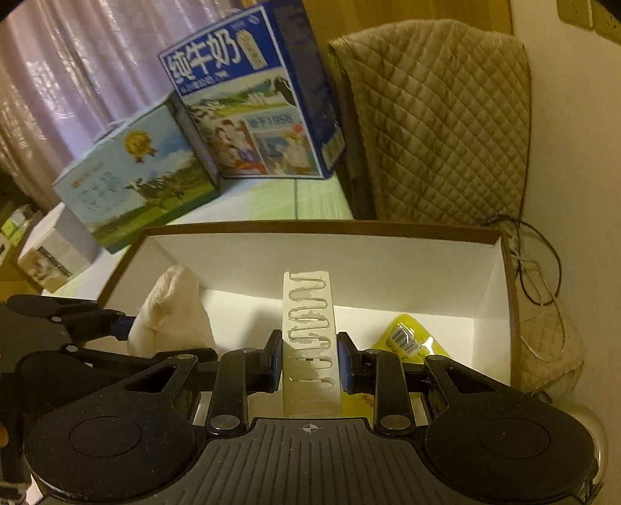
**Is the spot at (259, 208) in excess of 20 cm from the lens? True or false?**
True.

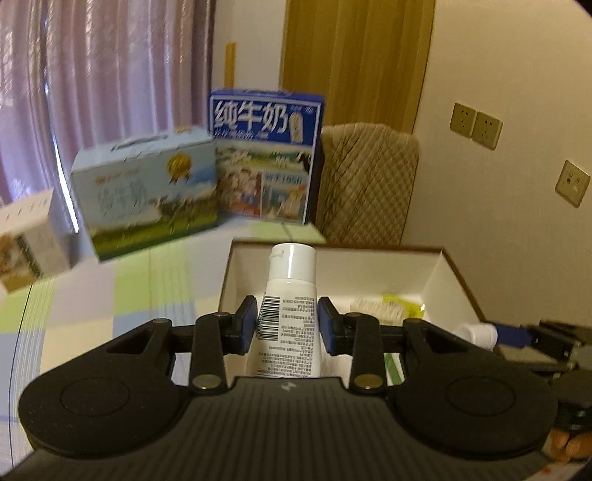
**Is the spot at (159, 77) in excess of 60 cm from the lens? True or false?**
True.

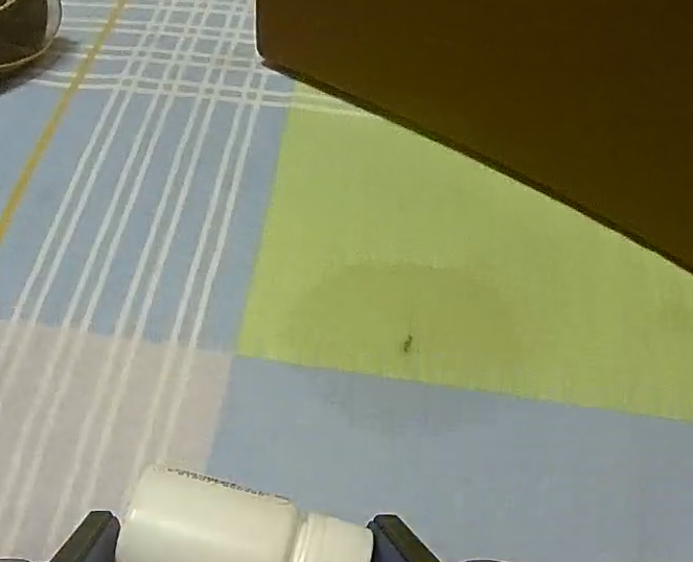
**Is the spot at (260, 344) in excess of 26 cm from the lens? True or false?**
False.

